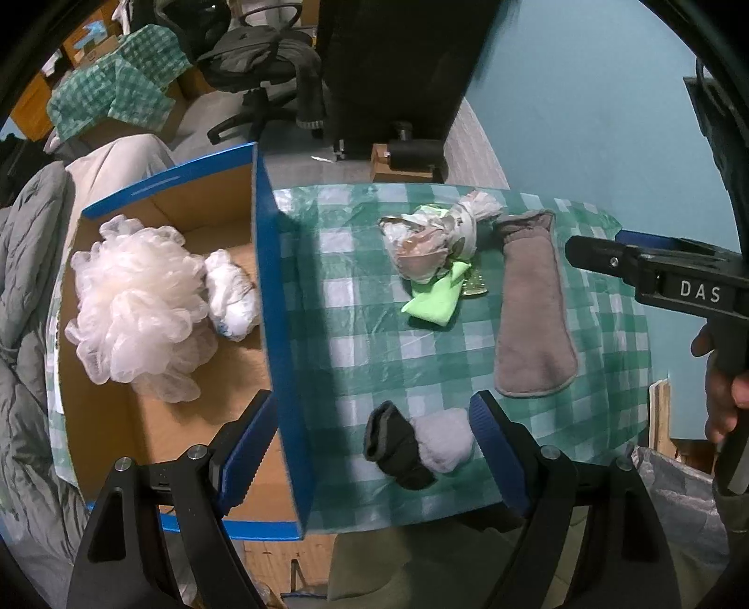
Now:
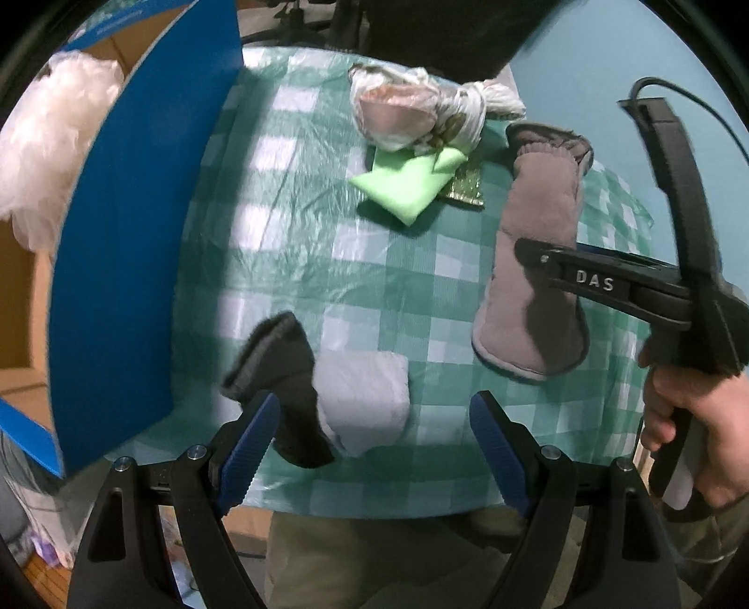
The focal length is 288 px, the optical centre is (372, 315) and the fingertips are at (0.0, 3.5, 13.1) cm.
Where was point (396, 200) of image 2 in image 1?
[435, 314]
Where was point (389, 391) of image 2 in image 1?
[460, 430]
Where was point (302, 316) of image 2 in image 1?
[394, 401]
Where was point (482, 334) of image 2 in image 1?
[502, 377]
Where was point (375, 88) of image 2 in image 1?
[404, 241]
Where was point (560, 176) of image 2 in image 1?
[540, 253]
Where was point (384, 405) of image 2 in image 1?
[459, 439]
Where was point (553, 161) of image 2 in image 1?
[532, 242]
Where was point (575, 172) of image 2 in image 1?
[549, 241]
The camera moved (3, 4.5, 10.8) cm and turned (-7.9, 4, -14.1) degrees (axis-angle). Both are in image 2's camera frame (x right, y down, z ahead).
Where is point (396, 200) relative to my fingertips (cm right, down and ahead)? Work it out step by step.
Match in image 1: (435, 314)
Lens distortion: too large to triangulate
Depth by eye ≈ 16.7 cm
Right of the camera ≈ 1.5 cm
Down from the camera ≈ -7.1 cm
From the fingertips = (right, down, depth) - fingertips = (1.5, -7.1, 16.7) - (0.0, 3.5, 13.1) = (1.5, -10.6, 3.6) cm
If I closed now, would that point be between the fingertips? no
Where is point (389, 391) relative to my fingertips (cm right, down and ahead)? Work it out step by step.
Match in image 1: (460, 430)
Lens distortion: too large to triangulate
Depth by eye ≈ 14.0 cm
Right of the camera = (x - centre x) × depth / focal length = (389 - 372) × 14.0 / 288 = 0.8 cm
Down from the camera = (y - centre y) × depth / focal length = (391 - 315) × 14.0 / 288 = 3.7 cm
From the fingertips = (right, down, depth) - fingertips = (0.8, 3.7, 14.0) - (0.0, 3.5, 13.1) = (0.8, 0.2, 0.9) cm
If I closed now, would that point be between the fingertips? maybe
